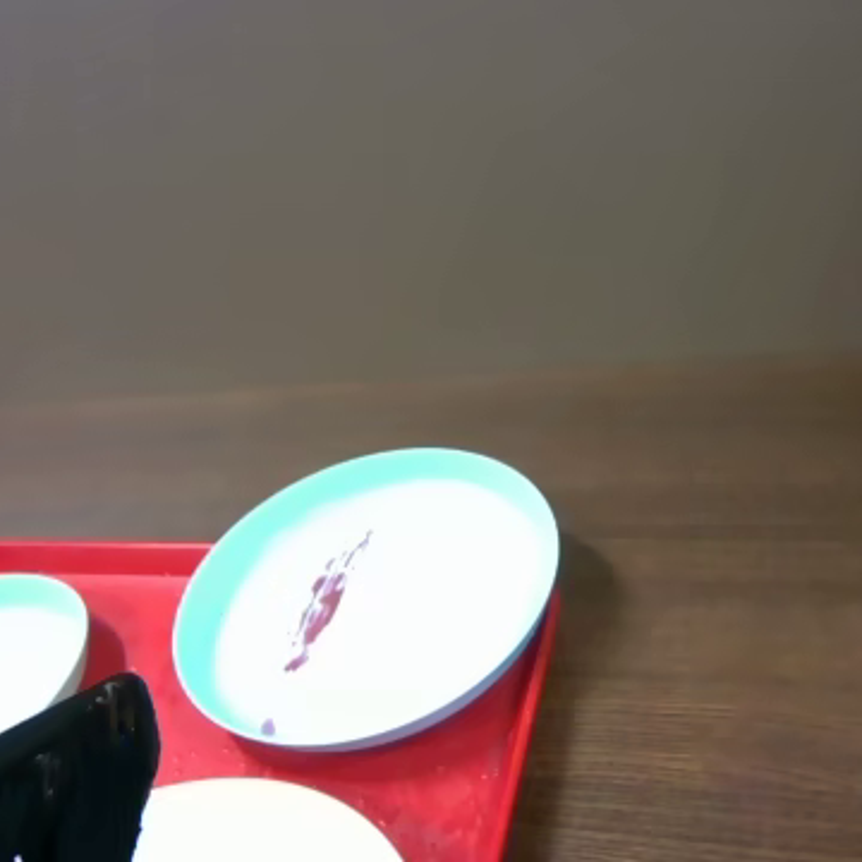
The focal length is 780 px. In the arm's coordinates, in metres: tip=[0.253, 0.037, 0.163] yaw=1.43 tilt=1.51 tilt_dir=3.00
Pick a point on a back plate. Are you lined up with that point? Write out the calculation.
Back plate: pixel (372, 602)
Going straight down, the gripper lands: below the image
Gap right in the image ≈ -0.098 m
Gap up in the image ≈ 0.224 m
Image right, in the arm's axes = (cos(yaw), sin(yaw)) = (cos(1.43), sin(1.43)) = (0.140, 0.990)
Image up, in the arm's axes = (-sin(yaw), cos(yaw)) = (-0.990, 0.140)
Move = gap right * image right + gap up * image up = -0.098 * (0.140, 0.990) + 0.224 * (-0.990, 0.140) = (-0.235, -0.066) m
New position = tip + move = (0.253, 0.037) + (-0.235, -0.066) = (0.018, -0.029) m
Distance to move = sqrt((-0.235)^2 + (-0.066)^2) = 0.244 m
Lined up (within 0.02 m)? 0.244 >= 0.02, so no
